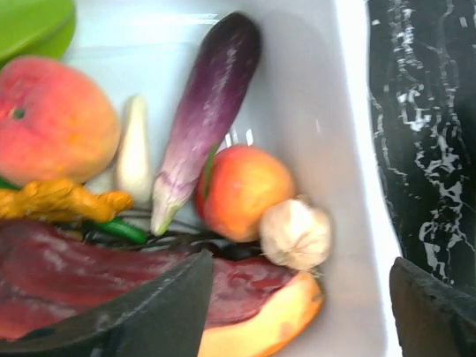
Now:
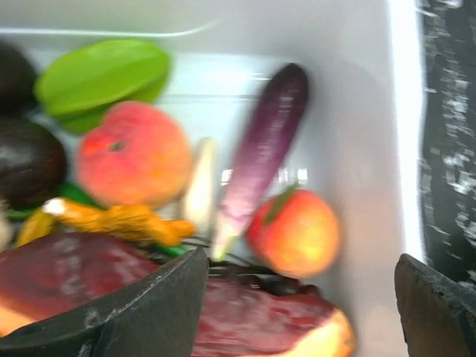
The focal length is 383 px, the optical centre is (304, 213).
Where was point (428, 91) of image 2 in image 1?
[371, 23]
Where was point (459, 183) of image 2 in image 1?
[413, 120]
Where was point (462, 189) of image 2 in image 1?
[416, 127]
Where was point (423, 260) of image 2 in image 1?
[383, 204]
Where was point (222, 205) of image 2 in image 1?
[161, 172]
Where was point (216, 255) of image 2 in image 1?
[159, 226]
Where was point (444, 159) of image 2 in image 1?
[396, 96]
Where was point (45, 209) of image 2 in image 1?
out of view
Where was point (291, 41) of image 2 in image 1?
out of view
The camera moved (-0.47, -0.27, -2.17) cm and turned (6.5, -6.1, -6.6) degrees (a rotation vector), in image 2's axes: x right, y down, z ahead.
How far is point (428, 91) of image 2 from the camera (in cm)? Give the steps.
In image 1: (371, 23)
Lens distortion: small
With the camera's turn undone = (371, 23) rotated by (-6.5, 6.1, 6.6) degrees = (428, 81)
Shift in y = 81 - 91 = -10 px
Pixels from centre = 81 - 213 = -132 px
Depth = (focal length * move down - pixels from centre * move ahead) / shift = (383 * (-0.27) - (-132) * (-2.17)) / (-10) = (-103.41 - 286.44) / (-10) = -389.85 / (-10) = 39.0 cm
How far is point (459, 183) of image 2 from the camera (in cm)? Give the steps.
In image 1: (413, 120)
Lens distortion: small
With the camera's turn undone = (413, 120) rotated by (-6.5, 6.1, 6.6) degrees = (464, 178)
Shift in x = 464 - 459 = 5 px, too small to triangulate
Depth: about 39.1 cm
